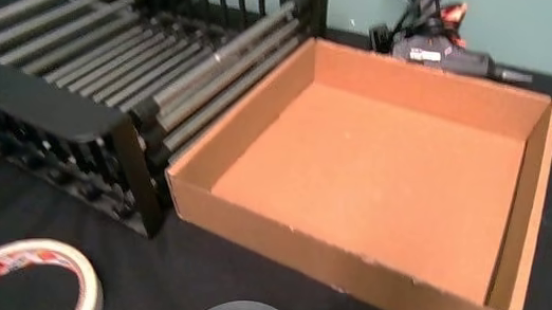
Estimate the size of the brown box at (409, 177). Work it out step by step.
Real size ≈ 20.2 cm
Edges: (241, 101), (536, 235)
Apparent size = √((536 − 241)² + (235 − 101)²) = 324 px
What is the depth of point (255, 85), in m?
0.32
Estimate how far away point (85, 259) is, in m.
0.24
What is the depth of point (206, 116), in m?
0.28
